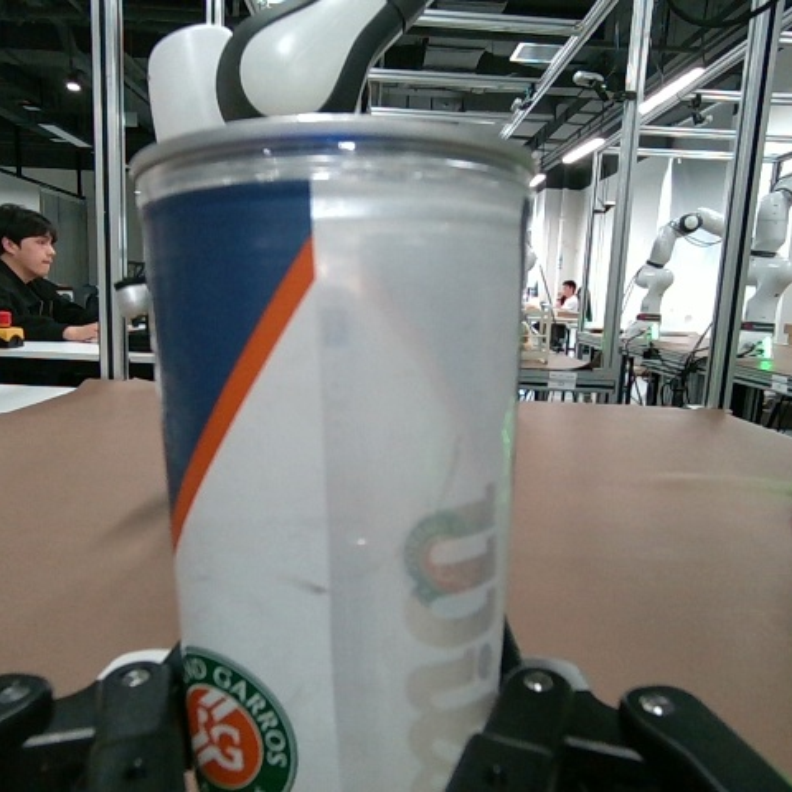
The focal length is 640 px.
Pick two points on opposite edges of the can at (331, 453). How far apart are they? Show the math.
Real span ≈ 5.6 cm
Edge pixels: (167, 455), (510, 451)
Apparent span = √((510 − 167)² + (455 − 451)²) = 343 px
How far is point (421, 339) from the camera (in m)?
0.09
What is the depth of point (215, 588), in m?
0.10
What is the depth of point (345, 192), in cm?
8.7
